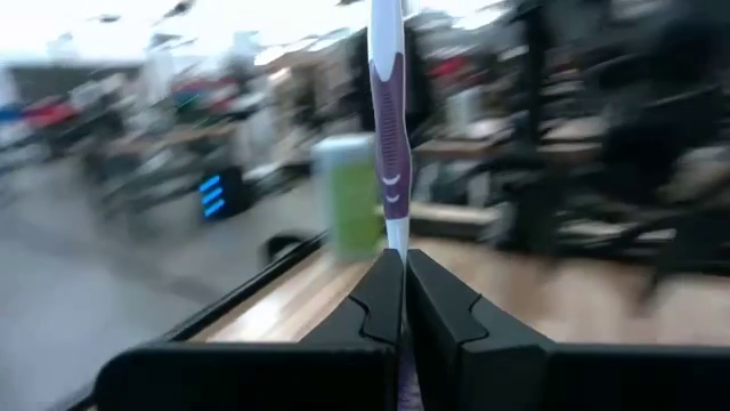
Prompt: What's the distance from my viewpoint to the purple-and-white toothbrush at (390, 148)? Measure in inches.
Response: Close to 4.1 inches.

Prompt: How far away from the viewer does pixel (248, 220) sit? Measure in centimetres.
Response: Its depth is about 315.0 centimetres.

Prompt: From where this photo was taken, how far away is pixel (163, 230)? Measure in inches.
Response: The camera is 121.6 inches from pixel (163, 230).

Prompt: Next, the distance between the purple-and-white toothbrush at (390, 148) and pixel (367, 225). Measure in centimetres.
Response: I'd say 54.9 centimetres.

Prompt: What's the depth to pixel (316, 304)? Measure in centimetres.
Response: About 55.5 centimetres from the camera.

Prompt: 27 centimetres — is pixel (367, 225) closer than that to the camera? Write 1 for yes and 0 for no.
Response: 0

